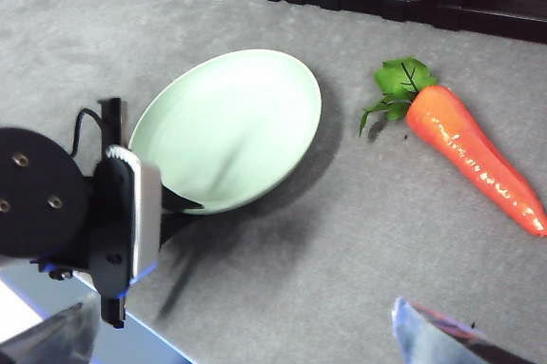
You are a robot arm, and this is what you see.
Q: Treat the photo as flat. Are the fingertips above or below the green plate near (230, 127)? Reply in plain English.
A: In the photo, the fingertips are below the green plate near (230, 127).
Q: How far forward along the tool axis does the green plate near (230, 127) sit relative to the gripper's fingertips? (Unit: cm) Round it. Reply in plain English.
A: In the pointing direction, the distance still to close between the jaws and the green plate near (230, 127) is 33 centimeters.
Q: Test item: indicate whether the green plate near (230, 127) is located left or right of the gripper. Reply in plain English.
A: With respect to the fingers, the green plate near (230, 127) is located on the left.
